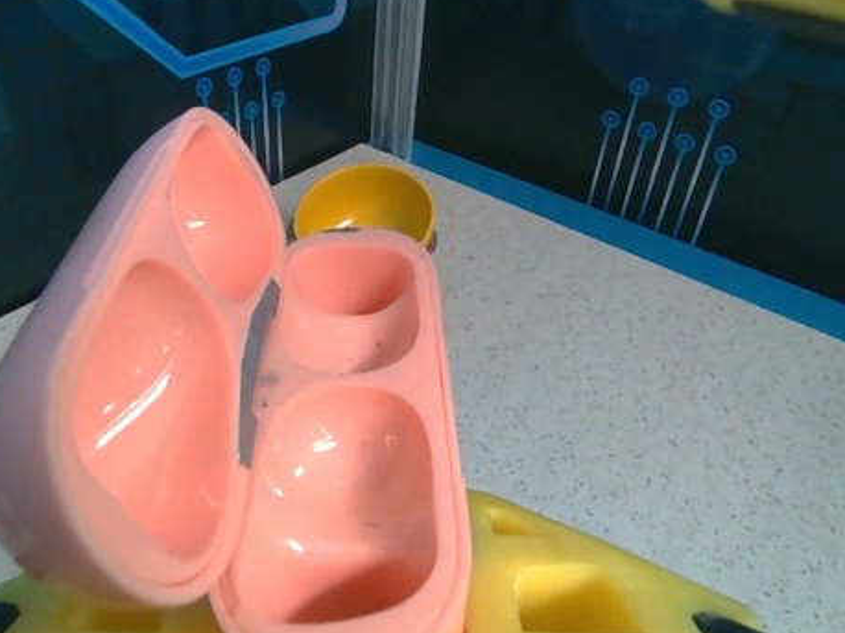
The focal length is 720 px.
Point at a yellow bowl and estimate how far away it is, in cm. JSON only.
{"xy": [386, 196], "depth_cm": 59.7}
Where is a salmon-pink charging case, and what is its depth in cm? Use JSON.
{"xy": [178, 449], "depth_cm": 6.0}
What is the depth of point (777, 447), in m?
0.483
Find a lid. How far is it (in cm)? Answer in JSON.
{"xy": [111, 445], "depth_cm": 5.4}
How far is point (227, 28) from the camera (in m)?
0.647
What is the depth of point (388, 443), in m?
0.067
